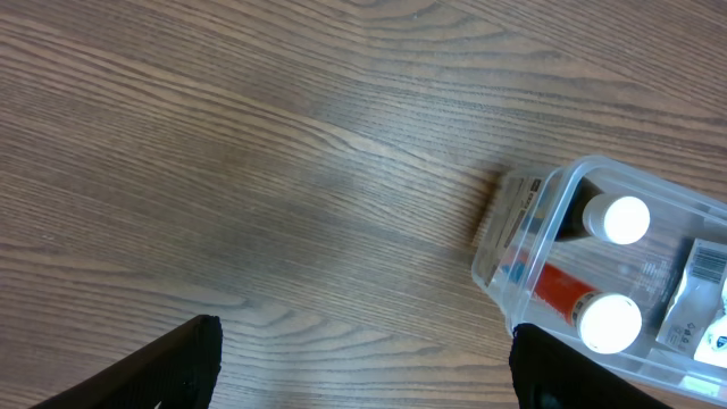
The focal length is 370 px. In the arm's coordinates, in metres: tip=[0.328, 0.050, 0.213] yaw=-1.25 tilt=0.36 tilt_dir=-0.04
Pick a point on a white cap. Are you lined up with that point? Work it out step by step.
White cap: pixel (617, 219)
Spot straight below the gripper: (329, 213)
Gap right in the picture: about 0.164 m
Gap up in the picture: about 0.012 m
Picture right, in the arm's axes = (cos(yaw), sin(yaw)) = (cos(-1.25), sin(-1.25)) = (0.315, -0.949)
Picture up, in the arm's axes = (-sin(yaw), cos(yaw)) = (0.949, 0.315)
Move = gap right * picture right + gap up * picture up = 0.164 * (0.315, -0.949) + 0.012 * (0.949, 0.315) = (0.063, -0.152) m
Target = tip + move = (0.328, 0.050) + (0.063, -0.152) = (0.391, -0.102) m
Length of the move = sqrt(0.063^2 + (-0.152)^2) = 0.165 m
Lined up (within 0.02 m)? 0.165 >= 0.02, so no
